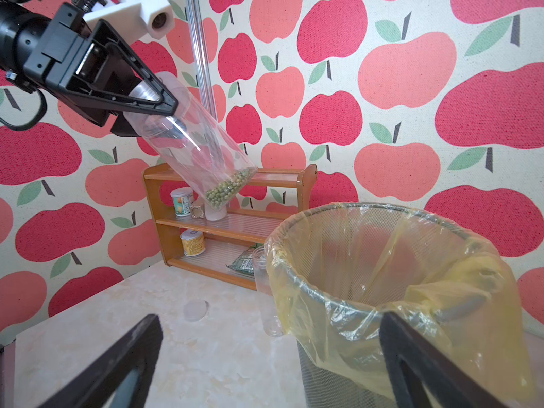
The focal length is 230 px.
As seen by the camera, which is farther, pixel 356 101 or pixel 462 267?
pixel 356 101

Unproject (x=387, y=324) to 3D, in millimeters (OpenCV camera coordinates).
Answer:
(45, 44, 92)

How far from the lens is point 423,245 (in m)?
0.35

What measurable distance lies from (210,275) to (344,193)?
1.506 feet

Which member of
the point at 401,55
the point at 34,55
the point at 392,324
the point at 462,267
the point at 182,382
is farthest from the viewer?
the point at 401,55

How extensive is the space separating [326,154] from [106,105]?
57.8cm

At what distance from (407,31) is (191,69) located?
2.347 ft

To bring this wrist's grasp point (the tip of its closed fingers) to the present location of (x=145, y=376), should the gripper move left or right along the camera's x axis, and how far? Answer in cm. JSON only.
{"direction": "left", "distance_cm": 4.6}

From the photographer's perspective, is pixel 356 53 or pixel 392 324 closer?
pixel 392 324

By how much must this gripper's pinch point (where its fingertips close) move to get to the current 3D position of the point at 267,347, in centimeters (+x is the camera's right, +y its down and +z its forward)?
(-0.9, 22.5, 37.7)

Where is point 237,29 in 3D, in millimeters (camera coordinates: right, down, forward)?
(-116, -544, 740)

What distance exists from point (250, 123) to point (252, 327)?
61.0 cm

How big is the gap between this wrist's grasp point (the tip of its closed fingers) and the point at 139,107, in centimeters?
17.7

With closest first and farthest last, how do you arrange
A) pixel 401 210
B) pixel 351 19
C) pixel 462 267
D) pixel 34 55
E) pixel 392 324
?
1. pixel 392 324
2. pixel 34 55
3. pixel 462 267
4. pixel 401 210
5. pixel 351 19

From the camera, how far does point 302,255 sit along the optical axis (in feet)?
1.22

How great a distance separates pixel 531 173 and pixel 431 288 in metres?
0.42

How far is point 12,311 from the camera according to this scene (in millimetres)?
599

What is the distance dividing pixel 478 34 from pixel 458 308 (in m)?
0.50

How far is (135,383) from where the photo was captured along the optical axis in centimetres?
8.2

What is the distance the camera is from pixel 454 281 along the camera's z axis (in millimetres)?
216

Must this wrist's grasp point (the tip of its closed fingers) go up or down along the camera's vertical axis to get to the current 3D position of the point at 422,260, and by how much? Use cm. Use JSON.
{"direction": "down", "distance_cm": 3.2}

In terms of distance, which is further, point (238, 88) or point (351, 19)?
point (238, 88)

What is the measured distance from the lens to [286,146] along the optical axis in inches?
29.39

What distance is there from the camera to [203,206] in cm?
68.7

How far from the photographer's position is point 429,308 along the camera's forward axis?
0.18 m

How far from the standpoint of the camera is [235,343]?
1.603 feet

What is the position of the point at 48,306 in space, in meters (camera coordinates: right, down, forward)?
(-0.644, 0.276, 0.652)
